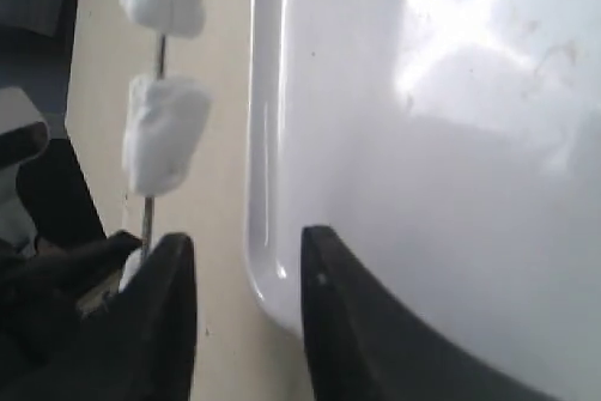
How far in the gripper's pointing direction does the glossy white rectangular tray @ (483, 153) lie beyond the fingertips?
around 0.050 m

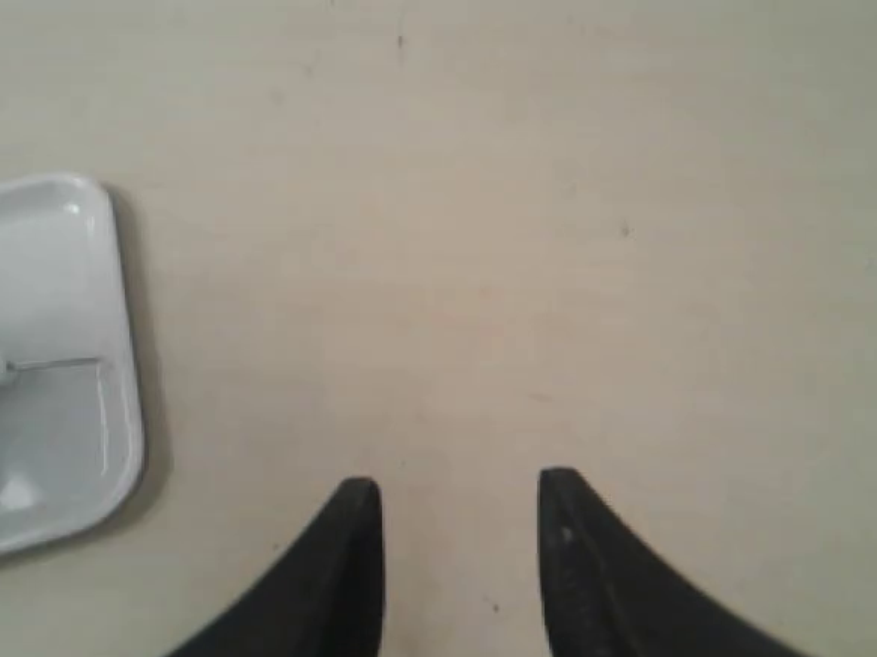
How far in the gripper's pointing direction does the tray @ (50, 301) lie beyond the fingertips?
around 0.236 m

